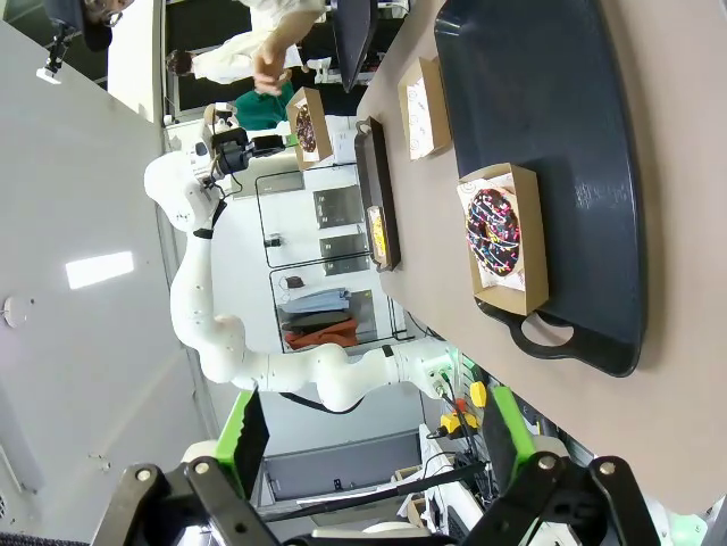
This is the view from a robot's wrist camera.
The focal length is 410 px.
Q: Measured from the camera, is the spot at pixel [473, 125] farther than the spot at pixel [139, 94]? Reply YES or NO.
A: NO
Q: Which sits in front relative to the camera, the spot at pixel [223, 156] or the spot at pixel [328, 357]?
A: The spot at pixel [223, 156]
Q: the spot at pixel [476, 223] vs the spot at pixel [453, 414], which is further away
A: The spot at pixel [453, 414]
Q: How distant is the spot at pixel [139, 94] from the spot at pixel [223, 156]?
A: Approx. 3.611 m
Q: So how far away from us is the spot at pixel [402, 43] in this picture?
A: Approx. 0.661 m
